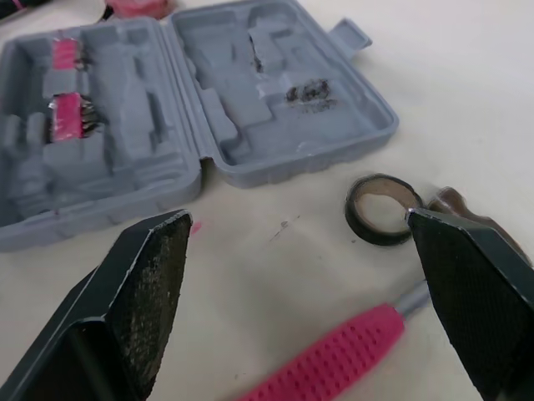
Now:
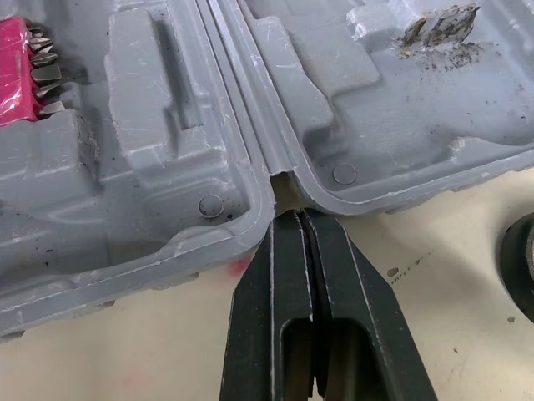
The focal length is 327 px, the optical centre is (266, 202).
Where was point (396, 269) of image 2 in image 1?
[287, 221]
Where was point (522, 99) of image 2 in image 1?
[356, 126]
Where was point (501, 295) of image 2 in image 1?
[349, 228]
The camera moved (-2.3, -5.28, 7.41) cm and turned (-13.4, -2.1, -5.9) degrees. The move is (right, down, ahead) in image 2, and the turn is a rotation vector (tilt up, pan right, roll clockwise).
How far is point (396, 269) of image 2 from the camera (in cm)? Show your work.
Match in image 1: (287, 221)
Lens distortion: small
Without the rotation = (287, 221) rotated by (13.4, 2.1, 5.9) degrees = (301, 147)
Parallax in y = 147 - 269 = -122 px
Pixels from centre = 147 - 202 = -55 px
Depth = (focal length × move down - pixels from centre × move ahead) / parallax = (327 × (-5.28) - (-55) × 7.41) / (-122) = (-1726.56 - (-407.55)) / (-122) = -1319.01 / (-122) = 10.8 cm
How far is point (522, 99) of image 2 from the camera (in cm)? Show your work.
Match in image 1: (356, 126)
Lens distortion: too large to triangulate
Depth by eye ≈ 12.2 cm
